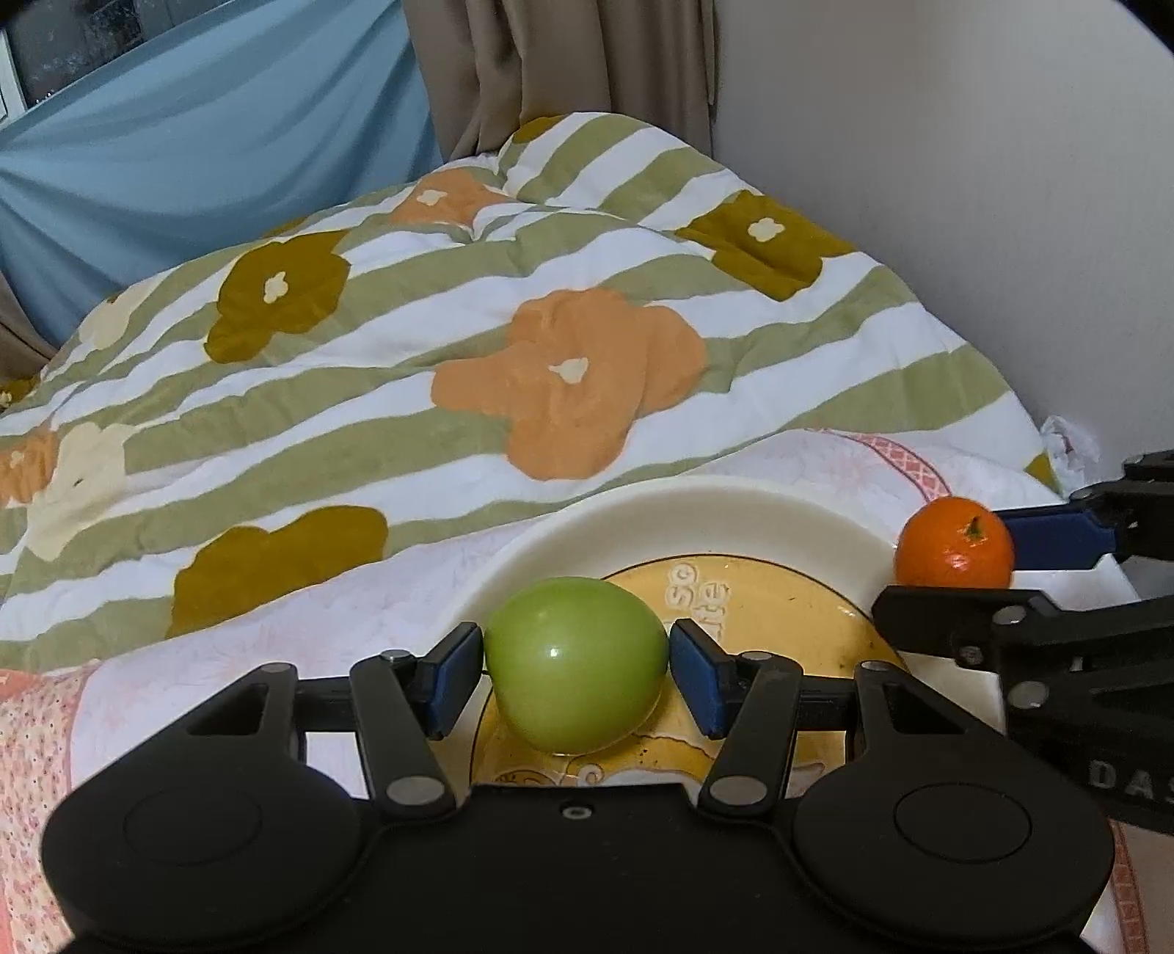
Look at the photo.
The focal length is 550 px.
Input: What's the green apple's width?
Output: I'd estimate 4.8 cm.
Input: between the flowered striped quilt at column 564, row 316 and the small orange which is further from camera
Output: I think the flowered striped quilt.
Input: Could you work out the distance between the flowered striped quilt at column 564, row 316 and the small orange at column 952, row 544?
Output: About 52.8 cm.
